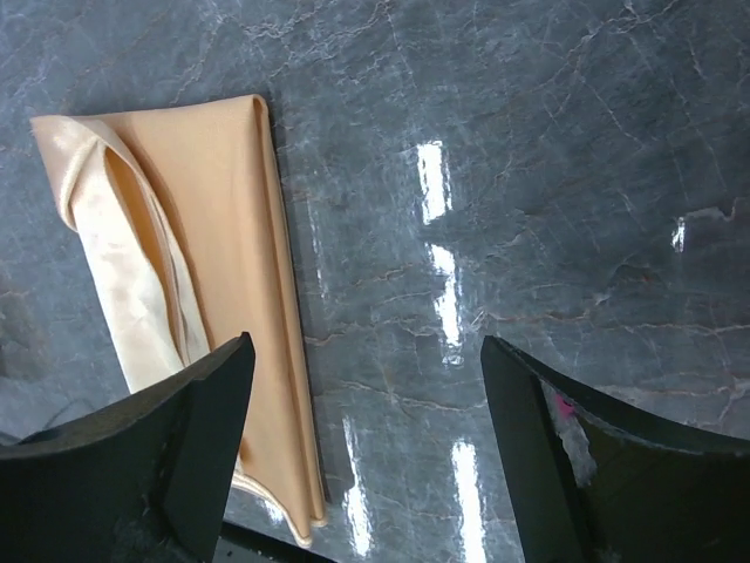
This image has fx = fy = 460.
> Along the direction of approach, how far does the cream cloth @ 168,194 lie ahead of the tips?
0.120m.
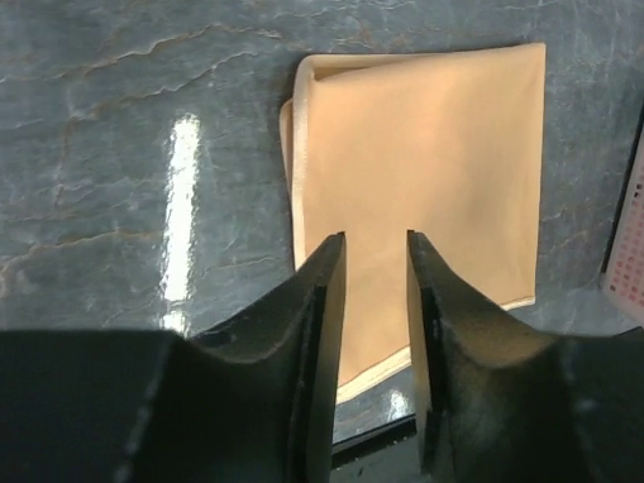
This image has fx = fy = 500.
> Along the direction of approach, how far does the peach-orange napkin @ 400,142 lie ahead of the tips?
0.169m.
